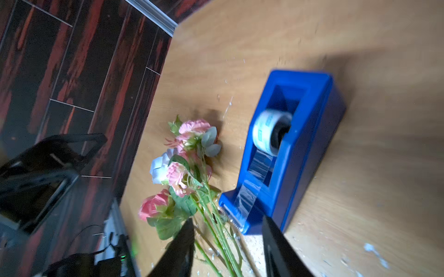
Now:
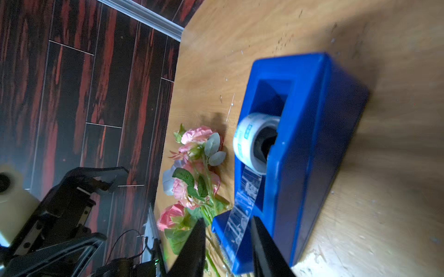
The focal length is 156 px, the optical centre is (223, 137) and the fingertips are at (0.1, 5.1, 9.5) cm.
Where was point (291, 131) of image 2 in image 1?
[302, 124]
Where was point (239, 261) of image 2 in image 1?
[249, 223]
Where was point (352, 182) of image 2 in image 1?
[330, 169]
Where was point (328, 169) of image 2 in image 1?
[315, 159]
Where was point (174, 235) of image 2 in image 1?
[158, 222]
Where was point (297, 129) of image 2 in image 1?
[306, 122]
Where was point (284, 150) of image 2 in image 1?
[296, 137]
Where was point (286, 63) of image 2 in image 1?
[300, 76]
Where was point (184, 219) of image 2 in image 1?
[168, 209]
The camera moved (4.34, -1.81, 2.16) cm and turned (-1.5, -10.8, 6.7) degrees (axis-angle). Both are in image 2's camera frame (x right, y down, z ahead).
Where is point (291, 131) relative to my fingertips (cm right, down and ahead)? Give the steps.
Same point in image 1: (302, 124)
Lens distortion: small
With the camera's turn undone = (302, 124) rotated by (1.5, 10.8, -6.7) degrees = (341, 106)
Disparity in x = 341 - 291 = 50 px
Pixels from centre = 341 - 223 = 118 px
Depth = (focal length · move right - pixels from centre · move ahead) / disparity = (156 · 4.34 - 118 · 2.16) / 50 = (677.04 - 254.88) / 50 = 422.16 / 50 = 8.4 cm
Right of the camera = (x - centre x) · depth / focal length = (291 - 223) · 8.4 / 156 = 3.7 cm
Down from the camera = (y - centre y) · depth / focal length = (131 - 137) · 8.4 / 156 = -0.3 cm
From the fingertips = (right, down, depth) - fingertips = (3.7, -0.3, 8.4) - (0.1, 5.1, 9.5) = (3.6, -5.4, -1.1) cm
Is that point where the fingertips would close? no
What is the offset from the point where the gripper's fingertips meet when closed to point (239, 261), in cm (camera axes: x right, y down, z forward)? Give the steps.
Same point in image 1: (249, 223)
Lens distortion: small
With the camera's turn undone = (249, 223) rotated by (1.5, 10.8, -6.7) degrees = (290, 217)
Disparity in x = 290 - 239 = 51 px
Pixels from centre = 290 - 223 = 67 px
Depth = (focal length · move right - pixels from centre · move ahead) / disparity = (156 · 4.34 - 67 · 2.16) / 51 = (677.04 - 144.72) / 51 = 532.32 / 51 = 10.4 cm
Right of the camera ≈ 1.1 cm
Down from the camera ≈ 7.8 cm
From the fingertips = (right, down, depth) - fingertips = (1.1, 7.8, 10.4) - (0.1, 5.1, 9.5) = (1.0, 2.7, 0.9) cm
Is that point where the fingertips would close? no
